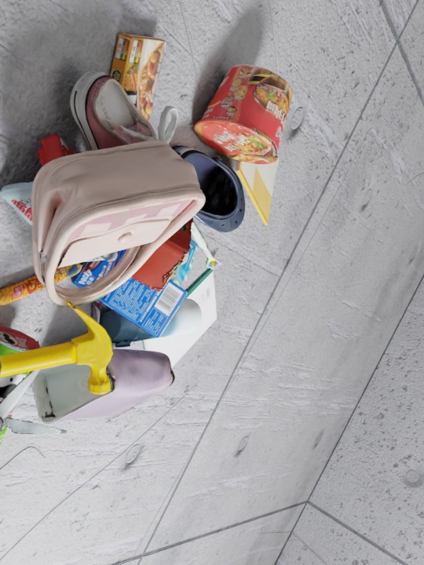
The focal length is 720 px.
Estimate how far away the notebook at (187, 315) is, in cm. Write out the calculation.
Opposite edges: (214, 275), (142, 348)
Physical size parallel to the image plane: about 19.5 cm
Size in pixels = sqrt((214 - 142)^2 + (348 - 275)^2) = 103 px
Distance = focal length * physical size / size in pixels = 720 * 19.5 / 103 = 136.3 cm
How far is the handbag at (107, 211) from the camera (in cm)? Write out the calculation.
Opposite edges: (31, 202), (204, 202)
Physical size parallel to the image plane: about 21.1 cm
Size in pixels = 204 - 31 = 173 px
Distance = focal length * physical size / size in pixels = 720 * 21.1 / 173 = 87.8 cm
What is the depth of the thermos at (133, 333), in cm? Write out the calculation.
Opposite edges: (100, 323), (199, 315)
Physical size parallel to the image plane: about 16.8 cm
Size in pixels = sqrt((199 - 100)^2 + (323 - 315)^2) = 99 px
Distance = focal length * physical size / size in pixels = 720 * 16.8 / 99 = 122.2 cm
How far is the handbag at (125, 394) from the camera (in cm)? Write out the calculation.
Opposite edges: (36, 406), (171, 364)
Physical size parallel to the image plane: about 21.6 cm
Size in pixels = sqrt((171 - 36)^2 + (406 - 364)^2) = 141 px
Distance = focal length * physical size / size in pixels = 720 * 21.6 / 141 = 110.3 cm
